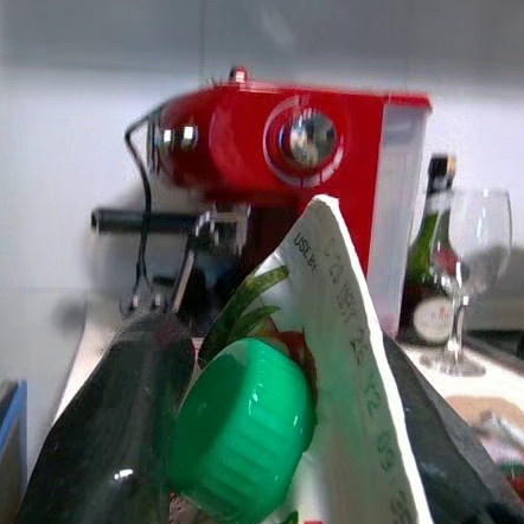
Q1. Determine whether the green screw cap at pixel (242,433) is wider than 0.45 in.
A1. Yes.

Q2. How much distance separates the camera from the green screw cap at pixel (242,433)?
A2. ~2.9 in.

